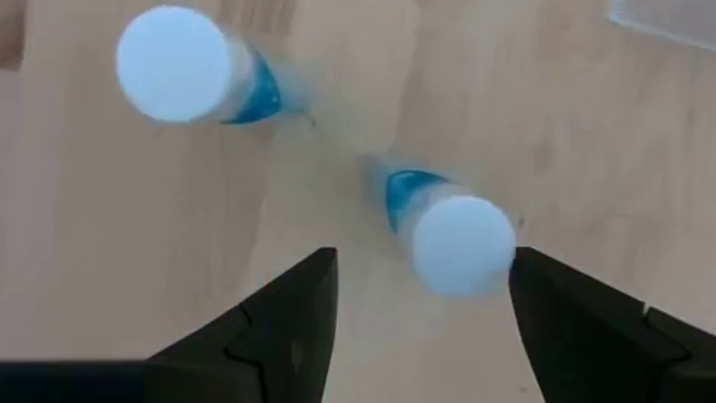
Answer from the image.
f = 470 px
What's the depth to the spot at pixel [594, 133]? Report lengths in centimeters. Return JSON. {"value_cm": 18.6}
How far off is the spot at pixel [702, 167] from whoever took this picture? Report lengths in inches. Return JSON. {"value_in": 7.4}
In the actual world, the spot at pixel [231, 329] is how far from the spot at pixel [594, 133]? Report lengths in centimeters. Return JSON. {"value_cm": 17.1}
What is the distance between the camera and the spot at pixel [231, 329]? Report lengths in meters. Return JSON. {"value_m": 0.067}
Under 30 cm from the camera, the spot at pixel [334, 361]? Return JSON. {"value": true}
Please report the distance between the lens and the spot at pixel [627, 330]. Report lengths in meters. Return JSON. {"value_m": 0.065}
